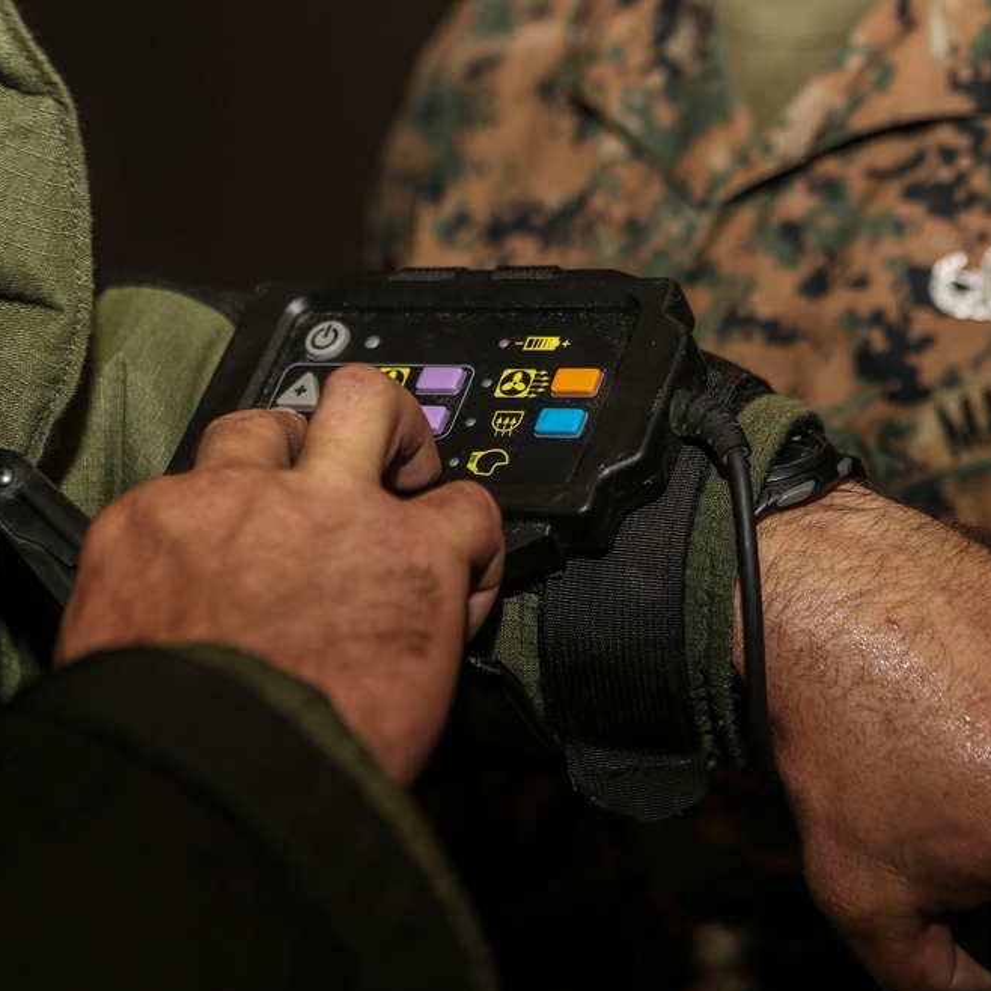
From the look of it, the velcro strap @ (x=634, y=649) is forty-nine centimetres from the camera.
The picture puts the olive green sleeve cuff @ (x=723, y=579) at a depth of forty-nine centimetres.
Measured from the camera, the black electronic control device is fifty-two centimetres away.
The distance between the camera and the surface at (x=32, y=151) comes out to fifty centimetres.
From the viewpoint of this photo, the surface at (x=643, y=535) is fifty centimetres away.
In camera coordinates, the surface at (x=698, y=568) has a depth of fifty centimetres.
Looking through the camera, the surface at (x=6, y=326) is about fifty-one centimetres away.
